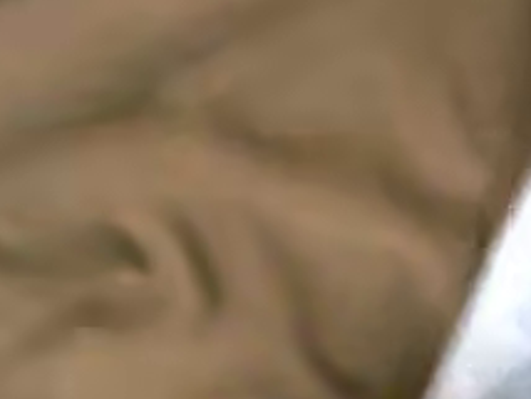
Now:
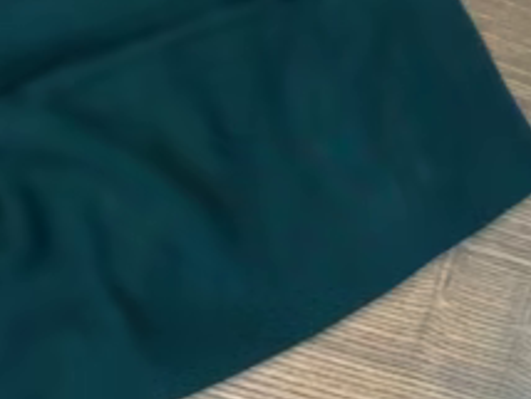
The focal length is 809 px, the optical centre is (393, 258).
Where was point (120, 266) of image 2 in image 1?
[327, 328]
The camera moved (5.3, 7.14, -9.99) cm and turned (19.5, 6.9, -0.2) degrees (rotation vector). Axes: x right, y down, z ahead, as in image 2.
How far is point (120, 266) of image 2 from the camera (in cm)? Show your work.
Same point in image 1: (327, 328)
Lens distortion: small
With the camera's turn undone = (327, 328) rotated by (-19.5, -6.9, 0.2) degrees = (214, 630)
Shift in y = 630 - 266 = 364 px
Pixels from centre = 630 - 258 = 372 px
Depth = (focal length × move down - pixels from centre × move ahead) / shift = (809 × 7.14 - 372 × (-9.99)) / 364 = (5776.26 - (-3716.28)) / 364 = 9492.54 / 364 = 26.1 cm
